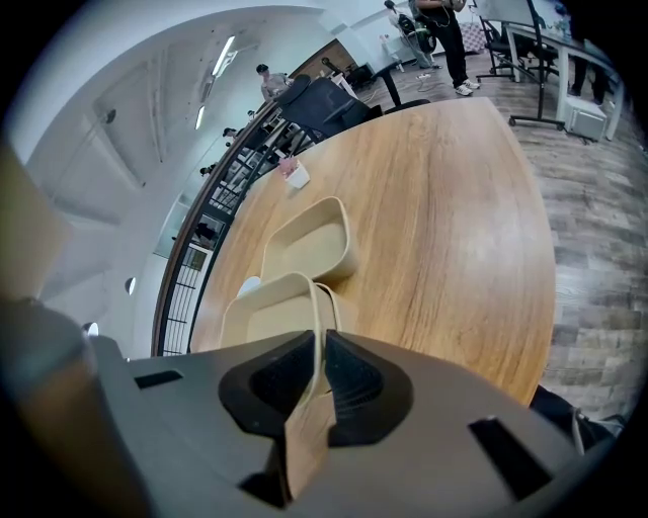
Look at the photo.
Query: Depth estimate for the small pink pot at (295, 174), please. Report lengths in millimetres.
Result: 344
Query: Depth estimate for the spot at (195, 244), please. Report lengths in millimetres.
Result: 3866
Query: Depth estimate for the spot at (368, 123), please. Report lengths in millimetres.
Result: 315
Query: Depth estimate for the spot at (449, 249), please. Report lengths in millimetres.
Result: 132
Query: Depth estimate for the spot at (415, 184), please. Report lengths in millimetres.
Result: 181
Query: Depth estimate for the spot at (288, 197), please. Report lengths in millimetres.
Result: 406
